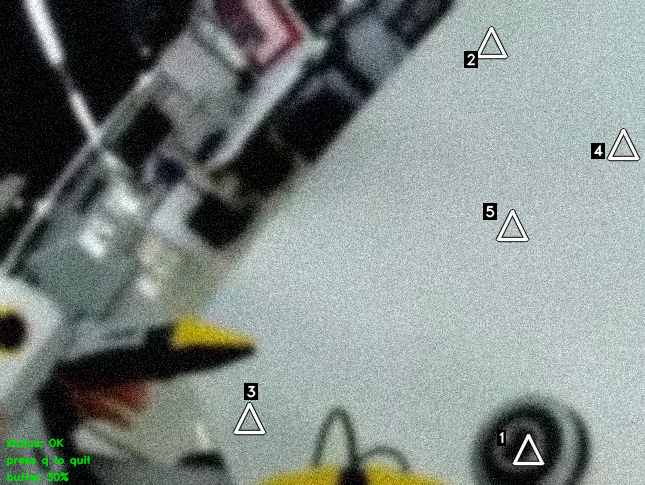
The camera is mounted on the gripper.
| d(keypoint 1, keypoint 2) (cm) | 48.4 |
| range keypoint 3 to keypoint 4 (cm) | 31.9 |
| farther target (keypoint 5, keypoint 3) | keypoint 3 |
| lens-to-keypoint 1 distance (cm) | 12.6 |
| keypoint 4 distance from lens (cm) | 20.5 |
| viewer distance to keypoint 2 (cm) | 46.5 |
